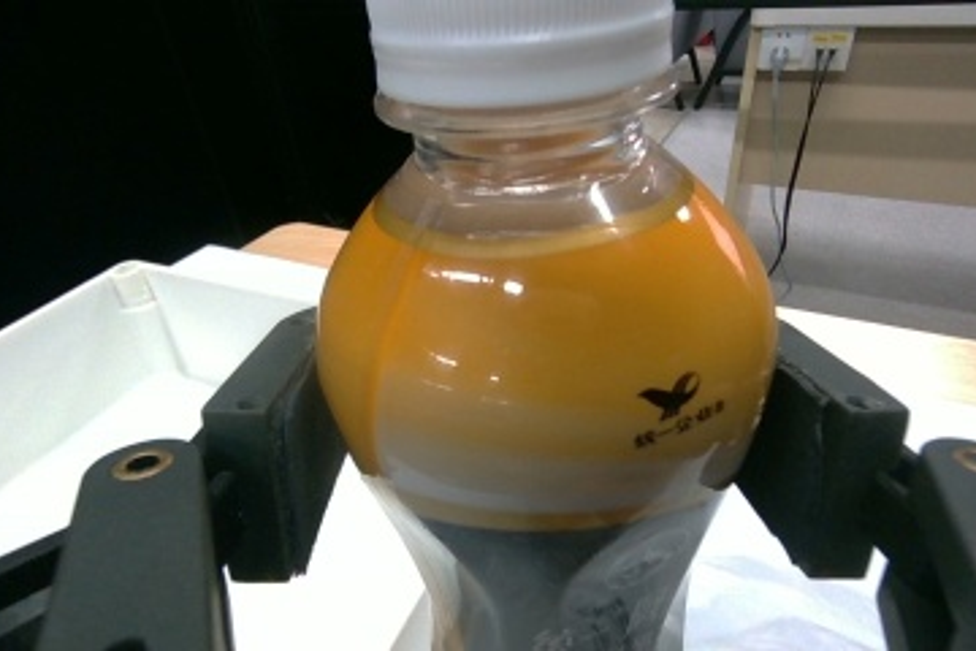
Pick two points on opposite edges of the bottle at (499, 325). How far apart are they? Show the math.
True size ~ 5.7 cm
Endpoints: (318, 325), (774, 325)
Size in pixels = 774 - 318 = 456 px
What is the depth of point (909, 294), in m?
1.571
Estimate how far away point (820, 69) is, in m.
1.210
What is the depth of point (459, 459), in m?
0.063
